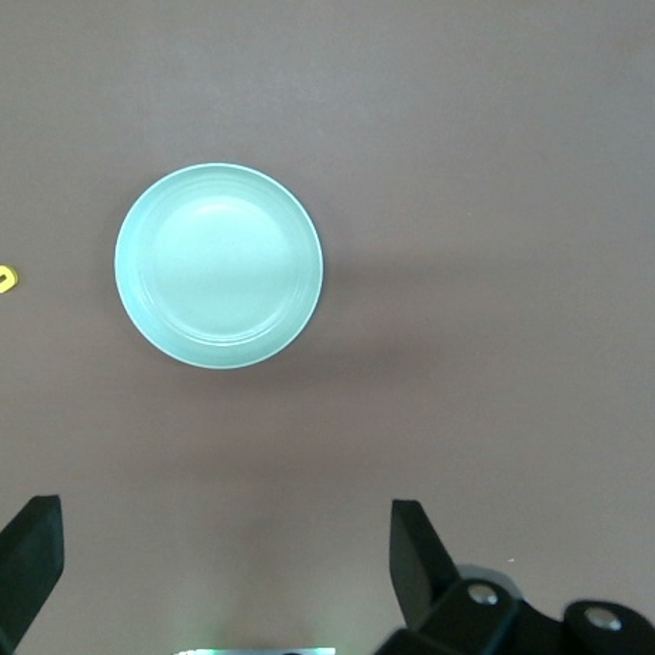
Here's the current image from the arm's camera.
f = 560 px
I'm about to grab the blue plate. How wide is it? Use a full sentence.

The estimated width of the blue plate is 196mm.

